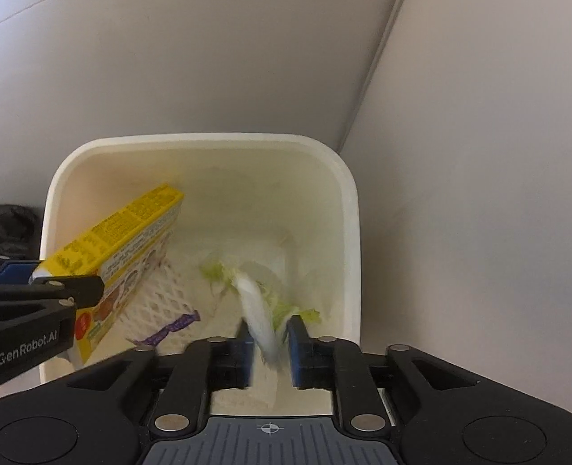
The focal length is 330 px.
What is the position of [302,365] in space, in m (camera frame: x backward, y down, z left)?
(-0.087, 0.037, -0.005)

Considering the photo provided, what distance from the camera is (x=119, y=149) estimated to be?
0.642ft

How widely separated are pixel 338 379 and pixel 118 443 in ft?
0.16

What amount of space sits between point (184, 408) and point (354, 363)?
43 mm

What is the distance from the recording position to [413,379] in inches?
2.58

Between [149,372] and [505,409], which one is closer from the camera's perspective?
[505,409]

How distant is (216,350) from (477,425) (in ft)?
0.23

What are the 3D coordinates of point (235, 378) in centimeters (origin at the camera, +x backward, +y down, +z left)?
(-8.4, 4.0, 1.4)

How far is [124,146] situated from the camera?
0.639 feet

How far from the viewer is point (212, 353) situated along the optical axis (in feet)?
0.28

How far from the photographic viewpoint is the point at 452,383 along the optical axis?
0.07 m

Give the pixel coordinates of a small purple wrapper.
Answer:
[167, 328]

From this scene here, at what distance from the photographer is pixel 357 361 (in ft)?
0.26

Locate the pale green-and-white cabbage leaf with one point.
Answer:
(259, 316)

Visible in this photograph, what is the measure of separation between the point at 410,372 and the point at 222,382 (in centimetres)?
4.9

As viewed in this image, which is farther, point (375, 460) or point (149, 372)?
point (149, 372)

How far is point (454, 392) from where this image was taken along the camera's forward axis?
0.06 meters

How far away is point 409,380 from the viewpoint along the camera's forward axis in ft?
0.21
